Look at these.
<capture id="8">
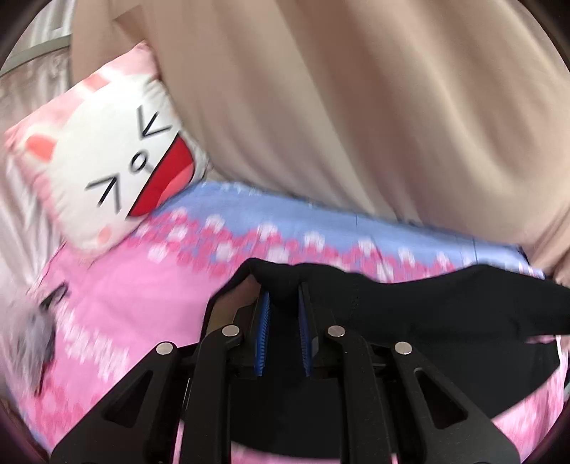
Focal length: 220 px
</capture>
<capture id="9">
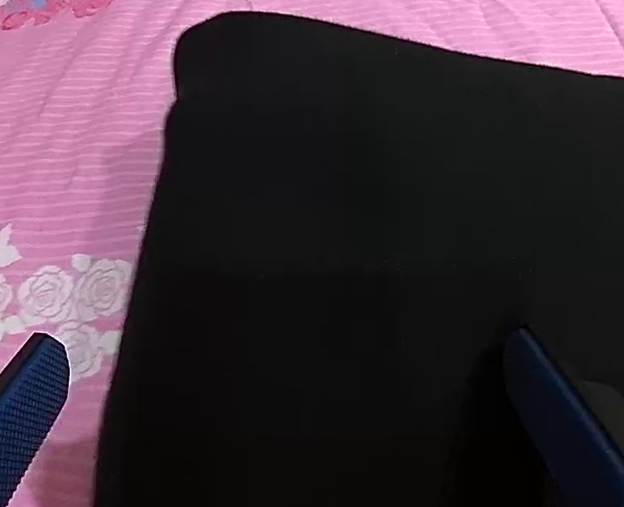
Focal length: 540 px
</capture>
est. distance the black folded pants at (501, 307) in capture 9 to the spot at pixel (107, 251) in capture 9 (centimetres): 14.0
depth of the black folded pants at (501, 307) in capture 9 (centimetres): 12.7
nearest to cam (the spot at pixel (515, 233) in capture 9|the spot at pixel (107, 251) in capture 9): spot at pixel (515, 233) in capture 9
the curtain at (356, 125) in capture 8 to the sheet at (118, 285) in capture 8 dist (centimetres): 45.2
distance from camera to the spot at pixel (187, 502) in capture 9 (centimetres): 11.3
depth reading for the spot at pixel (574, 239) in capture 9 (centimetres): 13.3
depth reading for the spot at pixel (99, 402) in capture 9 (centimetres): 16.1
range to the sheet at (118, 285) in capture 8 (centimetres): 27.7
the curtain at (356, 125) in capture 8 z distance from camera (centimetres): 28.1
